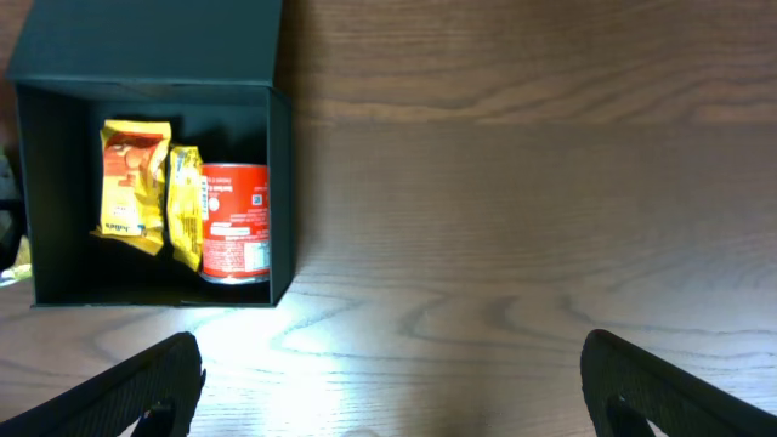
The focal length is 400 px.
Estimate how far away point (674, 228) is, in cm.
41.8
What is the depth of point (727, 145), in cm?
40.9
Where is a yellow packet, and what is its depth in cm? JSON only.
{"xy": [185, 192], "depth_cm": 35.0}
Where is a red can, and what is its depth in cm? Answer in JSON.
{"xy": [236, 214], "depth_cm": 33.2}
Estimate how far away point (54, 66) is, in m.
0.294
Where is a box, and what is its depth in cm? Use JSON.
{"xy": [134, 60], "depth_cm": 29.8}
